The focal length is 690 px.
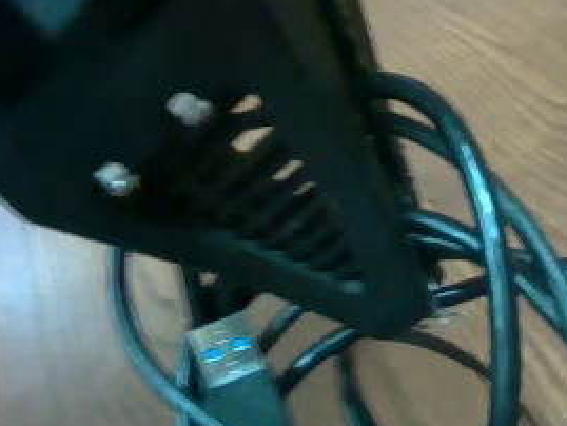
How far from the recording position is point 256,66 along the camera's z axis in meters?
0.110

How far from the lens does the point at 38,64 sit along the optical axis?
11.6 centimetres

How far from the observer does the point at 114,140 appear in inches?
4.80

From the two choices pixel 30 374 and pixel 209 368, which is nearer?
pixel 209 368

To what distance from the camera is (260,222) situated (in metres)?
0.136

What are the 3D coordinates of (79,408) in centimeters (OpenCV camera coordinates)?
(-11.3, 11.1, 40.9)

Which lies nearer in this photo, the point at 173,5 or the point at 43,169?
the point at 173,5

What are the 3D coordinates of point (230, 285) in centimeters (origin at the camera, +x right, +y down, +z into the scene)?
(-1.0, 1.6, 15.0)

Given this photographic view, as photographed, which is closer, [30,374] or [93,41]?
[93,41]

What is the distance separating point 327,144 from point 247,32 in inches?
0.87

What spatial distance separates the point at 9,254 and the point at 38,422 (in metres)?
0.158

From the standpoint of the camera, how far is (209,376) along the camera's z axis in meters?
0.144

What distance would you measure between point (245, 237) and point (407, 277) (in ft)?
0.107

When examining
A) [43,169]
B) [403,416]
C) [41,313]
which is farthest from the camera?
[41,313]

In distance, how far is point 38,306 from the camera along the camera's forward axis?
48.1 centimetres

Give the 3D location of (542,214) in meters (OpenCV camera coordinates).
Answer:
(0.151, 0.000, 0.381)

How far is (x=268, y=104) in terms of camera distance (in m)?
0.114

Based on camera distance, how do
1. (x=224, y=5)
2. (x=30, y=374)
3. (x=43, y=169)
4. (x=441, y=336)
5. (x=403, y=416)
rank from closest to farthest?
(x=224, y=5)
(x=43, y=169)
(x=403, y=416)
(x=441, y=336)
(x=30, y=374)

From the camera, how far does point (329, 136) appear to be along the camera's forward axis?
0.117m

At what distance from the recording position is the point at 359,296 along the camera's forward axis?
0.137 metres

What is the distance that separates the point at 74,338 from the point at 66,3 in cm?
38.5

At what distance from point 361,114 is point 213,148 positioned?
28 mm

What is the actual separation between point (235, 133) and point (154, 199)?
2.2cm
